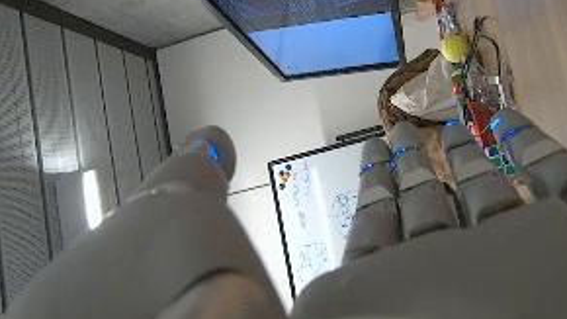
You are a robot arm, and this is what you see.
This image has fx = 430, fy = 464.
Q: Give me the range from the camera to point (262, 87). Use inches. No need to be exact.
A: Looks like 101 inches.
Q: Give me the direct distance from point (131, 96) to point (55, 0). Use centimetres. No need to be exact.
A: Roughly 56 centimetres.
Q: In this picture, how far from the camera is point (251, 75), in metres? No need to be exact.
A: Approximately 2.57 metres.
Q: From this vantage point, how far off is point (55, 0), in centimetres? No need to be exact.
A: About 199 centimetres from the camera.
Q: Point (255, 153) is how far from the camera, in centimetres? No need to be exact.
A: Depth: 257 centimetres.
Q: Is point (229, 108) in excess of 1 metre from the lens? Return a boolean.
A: true
